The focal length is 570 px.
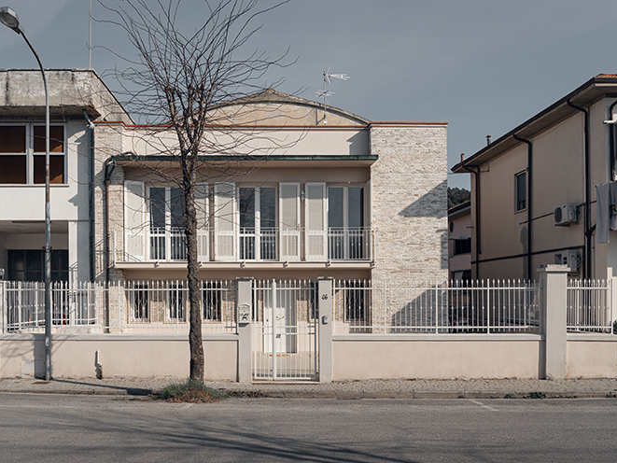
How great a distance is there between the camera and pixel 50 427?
27.2 feet

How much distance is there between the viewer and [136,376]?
12809mm

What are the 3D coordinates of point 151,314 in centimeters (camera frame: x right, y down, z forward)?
(-478, 252, 1722)

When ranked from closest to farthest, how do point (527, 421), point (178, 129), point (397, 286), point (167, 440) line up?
point (167, 440) → point (527, 421) → point (178, 129) → point (397, 286)

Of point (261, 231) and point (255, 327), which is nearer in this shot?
point (255, 327)

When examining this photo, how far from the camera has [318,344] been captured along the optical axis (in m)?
12.5

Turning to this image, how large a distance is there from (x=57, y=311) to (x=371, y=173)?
960cm

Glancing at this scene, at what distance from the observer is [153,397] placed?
1102 centimetres

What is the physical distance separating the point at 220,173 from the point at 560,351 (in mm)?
10625

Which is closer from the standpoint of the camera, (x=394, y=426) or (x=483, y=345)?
(x=394, y=426)

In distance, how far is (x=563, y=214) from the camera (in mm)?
16057

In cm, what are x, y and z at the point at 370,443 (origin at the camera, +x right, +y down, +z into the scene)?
(80, 275, 736)

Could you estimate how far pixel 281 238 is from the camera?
17.5 m

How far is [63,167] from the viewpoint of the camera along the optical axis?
17.5m

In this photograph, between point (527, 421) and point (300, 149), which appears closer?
point (527, 421)

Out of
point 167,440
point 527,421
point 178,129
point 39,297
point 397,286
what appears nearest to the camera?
point 167,440

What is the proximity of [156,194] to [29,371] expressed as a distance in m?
6.67

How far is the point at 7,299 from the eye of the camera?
13.3 meters

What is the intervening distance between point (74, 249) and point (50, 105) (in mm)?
4412

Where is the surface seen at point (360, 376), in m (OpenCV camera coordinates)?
(1.15, 3.20, 12.52)

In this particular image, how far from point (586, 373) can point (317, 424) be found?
7.28 m

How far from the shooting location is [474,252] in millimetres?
24863

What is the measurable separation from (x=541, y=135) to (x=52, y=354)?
627 inches
